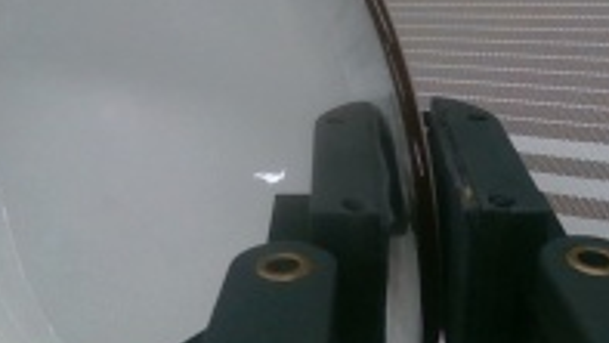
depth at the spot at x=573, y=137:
32.7 centimeters.
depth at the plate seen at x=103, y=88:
17.0 centimeters.
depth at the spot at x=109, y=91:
16.9 centimeters.
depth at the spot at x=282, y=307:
6.3 centimeters.
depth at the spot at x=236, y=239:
15.5 centimeters.
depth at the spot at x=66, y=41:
17.0 centimeters.
